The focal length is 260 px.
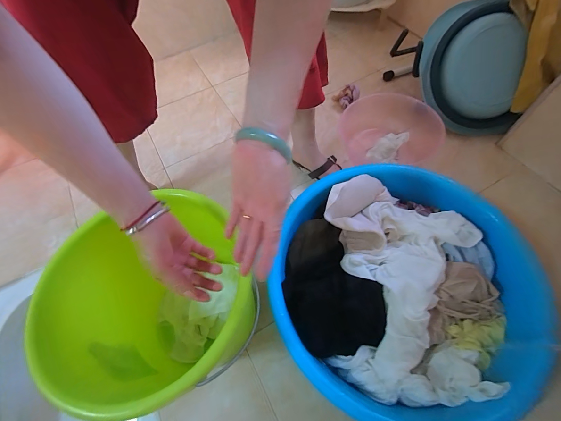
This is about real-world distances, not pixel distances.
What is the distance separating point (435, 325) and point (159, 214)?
1.626ft

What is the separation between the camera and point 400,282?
436 mm

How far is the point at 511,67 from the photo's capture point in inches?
30.04

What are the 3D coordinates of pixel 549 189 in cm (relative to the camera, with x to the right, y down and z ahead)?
(74.8, -6.0, 73.6)

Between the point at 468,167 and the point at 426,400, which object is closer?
the point at 426,400

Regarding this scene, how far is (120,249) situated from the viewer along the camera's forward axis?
0.638 metres

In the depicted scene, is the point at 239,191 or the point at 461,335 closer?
the point at 239,191

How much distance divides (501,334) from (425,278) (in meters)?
0.208

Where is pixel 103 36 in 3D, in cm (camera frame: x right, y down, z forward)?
(-28.9, -28.5, 43.3)

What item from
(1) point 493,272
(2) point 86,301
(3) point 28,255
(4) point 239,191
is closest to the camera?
(4) point 239,191

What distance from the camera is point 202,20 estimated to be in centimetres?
112.6

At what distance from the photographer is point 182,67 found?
3.752 ft

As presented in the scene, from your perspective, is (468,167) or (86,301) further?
(468,167)

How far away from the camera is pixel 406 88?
97.7cm

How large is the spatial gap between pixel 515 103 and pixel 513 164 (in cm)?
17.7

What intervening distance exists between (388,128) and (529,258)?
0.583 metres

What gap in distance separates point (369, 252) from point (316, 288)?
0.119 meters

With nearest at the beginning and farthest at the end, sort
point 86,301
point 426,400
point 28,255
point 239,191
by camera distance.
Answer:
1. point 239,191
2. point 426,400
3. point 86,301
4. point 28,255

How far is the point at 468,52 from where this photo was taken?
2.543 ft

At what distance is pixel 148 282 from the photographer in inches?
26.32

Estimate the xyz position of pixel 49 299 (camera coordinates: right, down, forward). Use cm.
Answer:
(-35.3, 13.6, 40.4)

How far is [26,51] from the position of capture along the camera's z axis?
0.833 feet

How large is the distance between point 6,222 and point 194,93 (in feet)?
2.468
